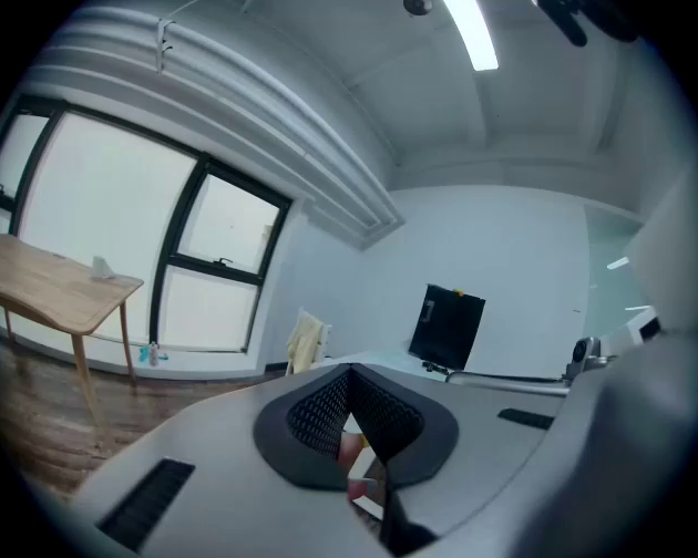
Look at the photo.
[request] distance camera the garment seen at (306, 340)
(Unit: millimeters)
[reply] Its depth is about 956 mm.
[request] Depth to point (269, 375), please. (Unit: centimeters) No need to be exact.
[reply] I'd say 144 cm.
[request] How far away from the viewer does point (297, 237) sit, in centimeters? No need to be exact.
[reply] I'd say 149 cm.
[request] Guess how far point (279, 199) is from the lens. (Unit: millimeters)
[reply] 1550 mm.
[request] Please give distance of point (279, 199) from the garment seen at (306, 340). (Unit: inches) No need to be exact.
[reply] Around 55 in.
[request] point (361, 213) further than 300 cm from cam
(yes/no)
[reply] no
